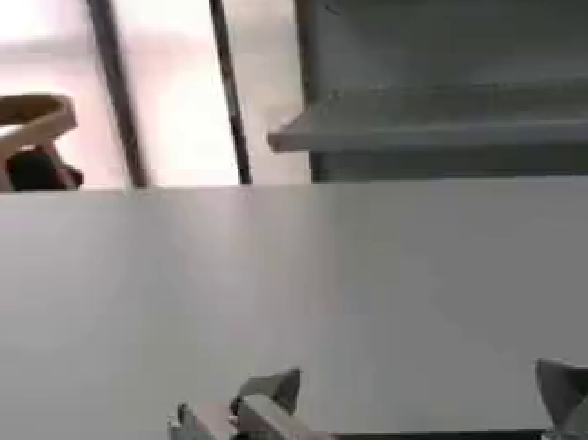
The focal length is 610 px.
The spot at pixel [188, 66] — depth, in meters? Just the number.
1.89

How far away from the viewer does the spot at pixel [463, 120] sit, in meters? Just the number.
1.13

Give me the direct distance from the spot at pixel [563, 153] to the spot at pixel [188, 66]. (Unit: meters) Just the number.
1.12

